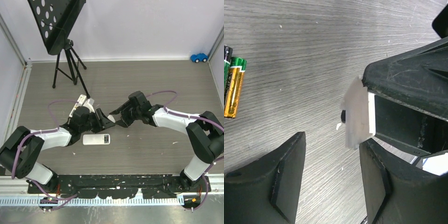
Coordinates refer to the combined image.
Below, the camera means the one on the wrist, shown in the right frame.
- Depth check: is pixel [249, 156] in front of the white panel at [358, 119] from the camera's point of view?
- no
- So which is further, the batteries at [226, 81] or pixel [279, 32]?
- pixel [279, 32]
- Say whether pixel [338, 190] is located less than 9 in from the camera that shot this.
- no
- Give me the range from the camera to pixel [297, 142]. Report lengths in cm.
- 11.9 cm
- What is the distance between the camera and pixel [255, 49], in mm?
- 155 mm
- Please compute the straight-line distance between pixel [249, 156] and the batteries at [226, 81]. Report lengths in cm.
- 6.4 cm
